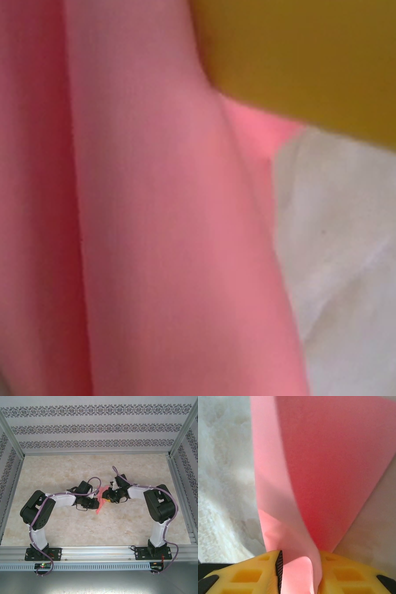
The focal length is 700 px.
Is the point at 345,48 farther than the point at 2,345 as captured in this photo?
No

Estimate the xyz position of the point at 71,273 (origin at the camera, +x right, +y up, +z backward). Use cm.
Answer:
(-1.7, -1.0, -9.0)

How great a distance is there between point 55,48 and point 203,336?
0.136ft

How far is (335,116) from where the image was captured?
64 millimetres

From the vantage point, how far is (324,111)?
65 mm

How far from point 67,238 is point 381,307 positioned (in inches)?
2.76

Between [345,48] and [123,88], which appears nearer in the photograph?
[345,48]

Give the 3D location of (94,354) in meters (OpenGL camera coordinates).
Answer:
(-0.014, -0.021, -0.090)

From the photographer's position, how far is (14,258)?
8.7cm

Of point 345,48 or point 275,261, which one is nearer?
point 345,48

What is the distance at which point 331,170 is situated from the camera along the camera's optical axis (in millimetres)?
125

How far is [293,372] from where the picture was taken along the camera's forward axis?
0.107 m

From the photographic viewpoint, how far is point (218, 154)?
0.091m

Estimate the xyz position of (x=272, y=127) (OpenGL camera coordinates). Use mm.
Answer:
(11, 10, -104)

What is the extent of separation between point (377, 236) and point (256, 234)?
4.3cm

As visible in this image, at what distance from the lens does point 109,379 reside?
0.291 ft

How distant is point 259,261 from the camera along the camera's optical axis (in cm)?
9.9

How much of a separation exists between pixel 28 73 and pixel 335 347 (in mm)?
75

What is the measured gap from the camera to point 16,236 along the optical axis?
87 mm
